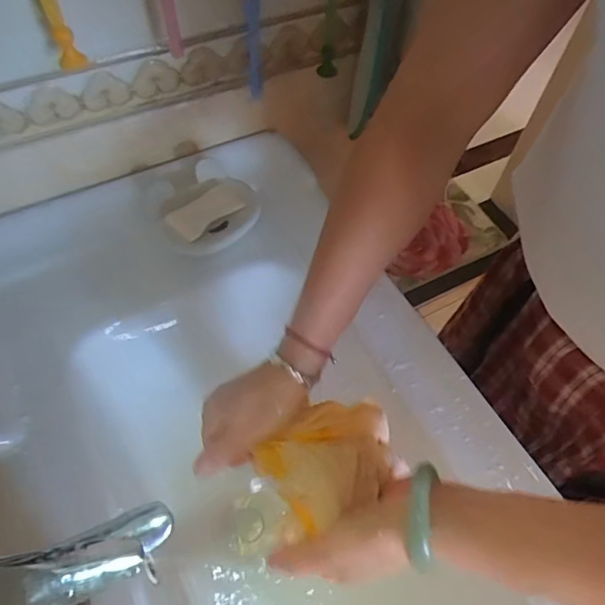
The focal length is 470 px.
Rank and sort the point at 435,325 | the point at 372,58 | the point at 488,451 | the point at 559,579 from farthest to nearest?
1. the point at 435,325
2. the point at 372,58
3. the point at 488,451
4. the point at 559,579

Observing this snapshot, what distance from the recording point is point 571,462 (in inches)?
17.47

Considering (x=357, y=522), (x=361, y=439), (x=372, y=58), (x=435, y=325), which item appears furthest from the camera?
(x=435, y=325)

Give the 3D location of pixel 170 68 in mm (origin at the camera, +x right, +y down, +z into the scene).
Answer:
(-141, -250, 505)

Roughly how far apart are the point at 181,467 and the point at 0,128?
0.392 meters

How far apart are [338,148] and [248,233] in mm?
232

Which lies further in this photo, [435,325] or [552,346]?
[435,325]

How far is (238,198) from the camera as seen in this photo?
571mm

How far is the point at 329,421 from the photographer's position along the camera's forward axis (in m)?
0.377

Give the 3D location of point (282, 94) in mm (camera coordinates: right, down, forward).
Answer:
(-26, -263, 599)

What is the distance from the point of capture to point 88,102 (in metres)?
0.491

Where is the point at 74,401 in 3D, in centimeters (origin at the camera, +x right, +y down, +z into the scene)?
(-22.6, 9.8, 46.8)

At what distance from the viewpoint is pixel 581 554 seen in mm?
258

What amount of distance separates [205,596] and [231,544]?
53 mm

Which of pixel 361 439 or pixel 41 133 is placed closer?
pixel 361 439

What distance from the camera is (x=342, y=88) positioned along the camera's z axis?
0.639 metres

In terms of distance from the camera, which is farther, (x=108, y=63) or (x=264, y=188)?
(x=264, y=188)

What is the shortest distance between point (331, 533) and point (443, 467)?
6.56 inches

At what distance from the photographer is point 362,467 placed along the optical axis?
0.348 meters

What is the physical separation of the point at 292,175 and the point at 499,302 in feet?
0.972

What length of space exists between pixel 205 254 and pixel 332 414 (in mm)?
261

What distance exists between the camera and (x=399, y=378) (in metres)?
0.483

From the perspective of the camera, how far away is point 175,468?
51.7cm
